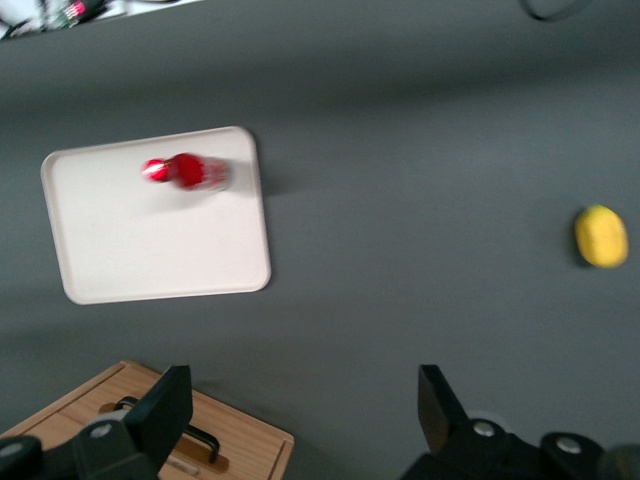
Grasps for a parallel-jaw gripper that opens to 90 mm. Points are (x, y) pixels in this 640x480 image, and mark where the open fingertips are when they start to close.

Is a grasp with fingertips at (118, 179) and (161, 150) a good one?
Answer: No

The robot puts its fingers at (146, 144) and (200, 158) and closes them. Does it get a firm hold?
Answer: No

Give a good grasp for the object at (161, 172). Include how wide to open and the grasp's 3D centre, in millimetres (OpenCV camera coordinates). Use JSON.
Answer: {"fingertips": [[175, 191], [176, 151]], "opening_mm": 48, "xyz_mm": [-183, -85, 474]}

